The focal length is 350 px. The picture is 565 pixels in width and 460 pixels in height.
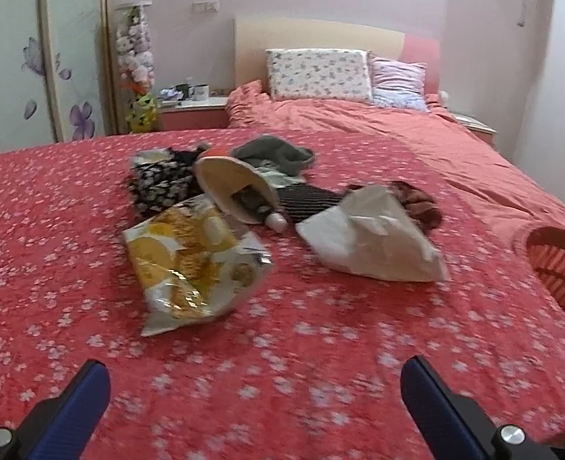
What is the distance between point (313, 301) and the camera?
248 mm

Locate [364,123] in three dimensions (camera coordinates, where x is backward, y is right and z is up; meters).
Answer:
(-1.721, 0.421, 0.551)

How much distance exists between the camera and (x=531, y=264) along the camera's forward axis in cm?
43.2

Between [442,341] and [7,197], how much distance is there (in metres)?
0.523

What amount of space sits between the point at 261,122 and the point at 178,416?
1.488 m

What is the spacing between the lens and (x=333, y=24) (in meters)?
2.031

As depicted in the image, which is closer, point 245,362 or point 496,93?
point 245,362

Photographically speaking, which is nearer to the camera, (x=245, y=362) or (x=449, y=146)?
(x=245, y=362)

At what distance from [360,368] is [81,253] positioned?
0.249 m

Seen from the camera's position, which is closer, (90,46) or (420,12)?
(90,46)

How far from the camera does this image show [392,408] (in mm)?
175

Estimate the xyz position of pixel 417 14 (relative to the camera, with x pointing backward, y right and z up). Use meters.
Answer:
(-2.072, 0.993, 1.585)

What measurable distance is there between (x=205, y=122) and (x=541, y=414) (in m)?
2.079

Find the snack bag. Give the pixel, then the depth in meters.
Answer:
(191, 265), 0.241 meters

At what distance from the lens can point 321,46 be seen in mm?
2076

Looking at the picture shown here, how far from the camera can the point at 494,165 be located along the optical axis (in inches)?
55.58

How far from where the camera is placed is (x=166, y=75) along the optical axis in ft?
6.923

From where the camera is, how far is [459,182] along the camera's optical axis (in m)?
1.175
